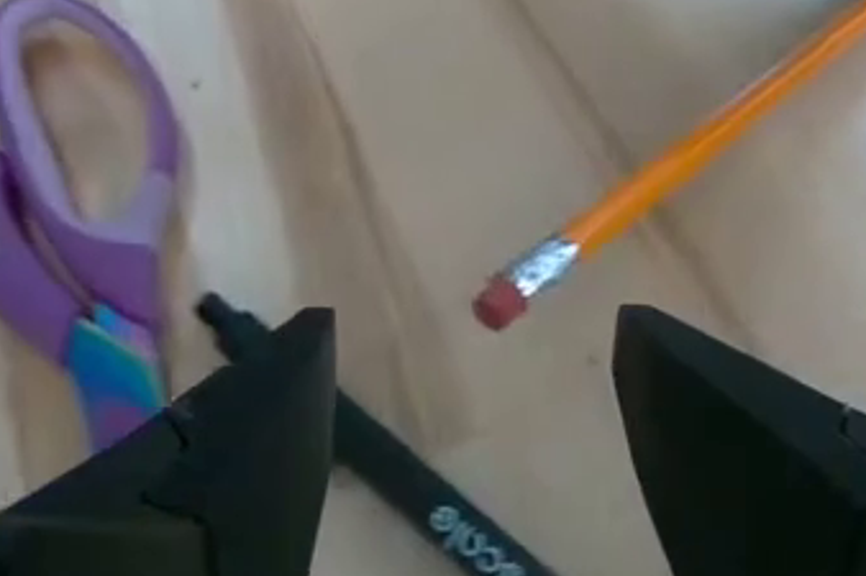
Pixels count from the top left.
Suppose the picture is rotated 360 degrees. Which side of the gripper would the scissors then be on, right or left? left
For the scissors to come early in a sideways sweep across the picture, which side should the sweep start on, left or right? left
